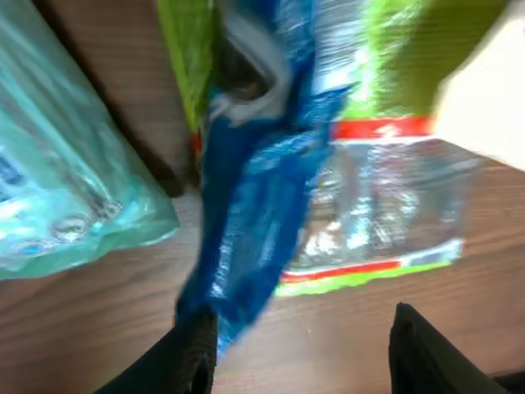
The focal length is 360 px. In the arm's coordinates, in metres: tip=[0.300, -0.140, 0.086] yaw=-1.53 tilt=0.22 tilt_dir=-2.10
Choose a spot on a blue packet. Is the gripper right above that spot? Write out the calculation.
Blue packet: at (259, 219)
Spot straight below the gripper: (261, 163)
Error right in the image ≈ -0.005 m
Error up in the image ≈ 0.013 m (measured parallel to the ground, though from here the point appears below the landing spot)
Image right, in the arm's axes = (cos(yaw), sin(yaw)) = (cos(-1.53), sin(-1.53)) = (0.041, -0.999)
Image up, in the arm's axes = (-sin(yaw), cos(yaw)) = (0.999, 0.041)
Move = error right × image right + error up × image up = -0.005 × (0.041, -0.999) + 0.013 × (0.999, 0.041) = (0.013, 0.006) m
New position = tip + move = (0.300, -0.140) + (0.013, 0.006) = (0.313, -0.134) m
Distance to move = √(0.013² + 0.006²) = 0.014 m
Lined up (within 0.02 m)? 0.014 < 0.02, so yes
